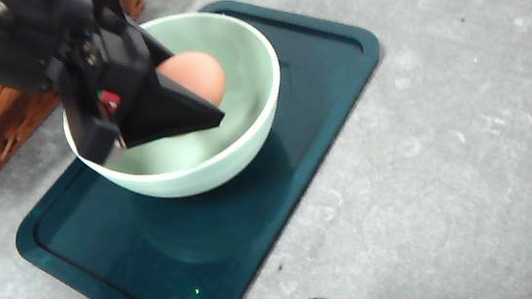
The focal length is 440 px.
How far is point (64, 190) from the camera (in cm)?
31.4
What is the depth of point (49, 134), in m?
0.349
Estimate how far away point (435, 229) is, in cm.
25.6
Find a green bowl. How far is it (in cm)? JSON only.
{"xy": [251, 104], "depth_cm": 29.1}
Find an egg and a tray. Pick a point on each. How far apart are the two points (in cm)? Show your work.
Egg: at (193, 70), depth: about 25.5 cm
Tray: at (133, 252), depth: about 28.0 cm
Offset in the image plane: about 11.6 cm
Depth offset = 28.0 - 25.5 = 2.5 cm
Straight-line distance = sqrt(offset in the image plane^2 + depth offset^2) = sqrt(11.6^2 + 2.5^2) = 11.9 cm
